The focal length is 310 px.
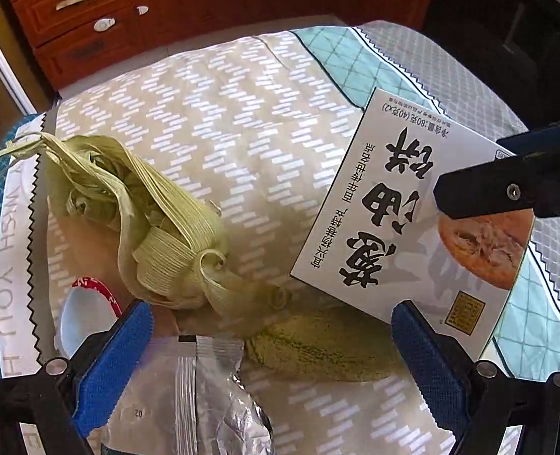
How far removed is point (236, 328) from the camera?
171 millimetres

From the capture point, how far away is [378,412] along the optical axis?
0.493ft

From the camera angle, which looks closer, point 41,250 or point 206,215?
point 206,215

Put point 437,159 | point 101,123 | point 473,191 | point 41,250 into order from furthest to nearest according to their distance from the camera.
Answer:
point 101,123
point 41,250
point 437,159
point 473,191

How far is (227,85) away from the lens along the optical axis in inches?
10.43

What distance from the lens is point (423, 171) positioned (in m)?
0.12

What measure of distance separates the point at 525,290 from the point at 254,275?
212 mm

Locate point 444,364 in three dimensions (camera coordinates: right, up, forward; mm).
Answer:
(47, -39, 72)

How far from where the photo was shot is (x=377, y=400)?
6.05 inches

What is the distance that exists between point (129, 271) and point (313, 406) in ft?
0.41

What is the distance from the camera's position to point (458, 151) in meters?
0.12

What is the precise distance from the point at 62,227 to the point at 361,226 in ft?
0.62

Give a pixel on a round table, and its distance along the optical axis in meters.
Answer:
(229,135), 0.236 meters

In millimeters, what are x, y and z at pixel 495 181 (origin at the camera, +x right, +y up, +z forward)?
(74, 15, 87)

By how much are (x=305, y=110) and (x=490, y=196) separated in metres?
0.19

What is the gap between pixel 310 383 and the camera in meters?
0.16

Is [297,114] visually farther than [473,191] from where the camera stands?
Yes

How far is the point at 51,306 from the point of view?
6.57 inches
